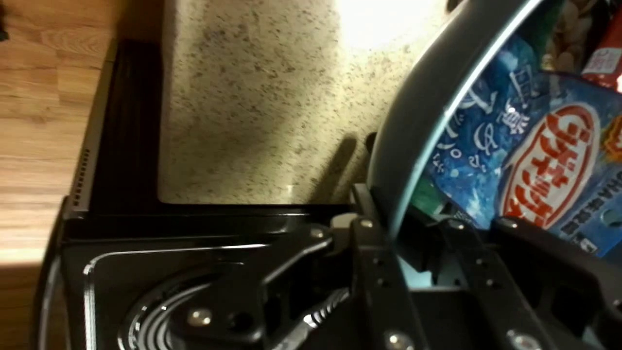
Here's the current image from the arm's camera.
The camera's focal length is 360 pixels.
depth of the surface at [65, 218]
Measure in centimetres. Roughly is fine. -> Somewhere near 39 centimetres.
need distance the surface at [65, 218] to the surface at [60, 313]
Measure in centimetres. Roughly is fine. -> Somewhere around 15 centimetres.
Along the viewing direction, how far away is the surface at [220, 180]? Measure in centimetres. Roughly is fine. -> 47 centimetres from the camera.
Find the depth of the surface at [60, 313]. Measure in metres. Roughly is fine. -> 0.46 metres.
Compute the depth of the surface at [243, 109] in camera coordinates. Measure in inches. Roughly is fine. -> About 17 inches.
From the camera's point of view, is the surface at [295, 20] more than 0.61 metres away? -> No.
